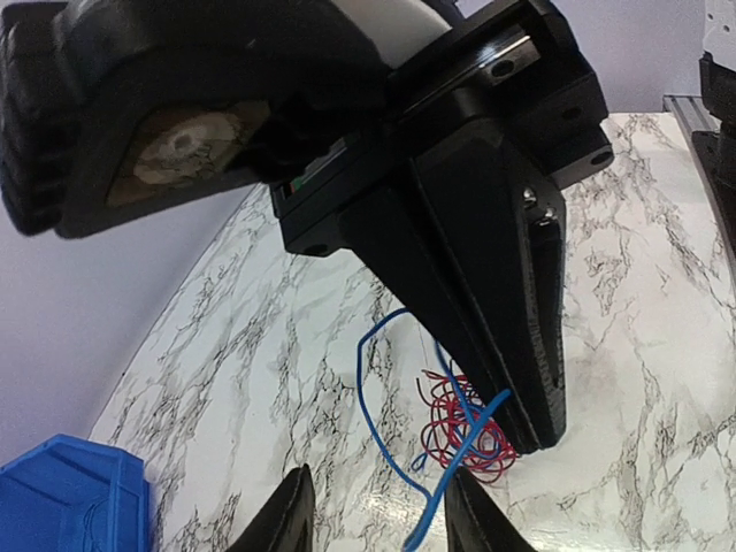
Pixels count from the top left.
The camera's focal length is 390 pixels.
What is the distance between the camera and the surface at (616, 145), in cm? 38.5
Which object, the surface at (500, 288) or the surface at (281, 209), has more distance to the camera? surface at (281, 209)
What's the range from the camera to the surface at (409, 377), in cm? 30.9
Give me the range from the camera to the surface at (283, 442). [cm] 31.4
Looking at this photo, what's the depth of the surface at (101, 536), in cm? 30.1
From where this photo was taken, how far away is the surface at (538, 382), in cm? 8.3
What's the spatial distance between the surface at (409, 377) and the surface at (500, 288), in cm? 24.0
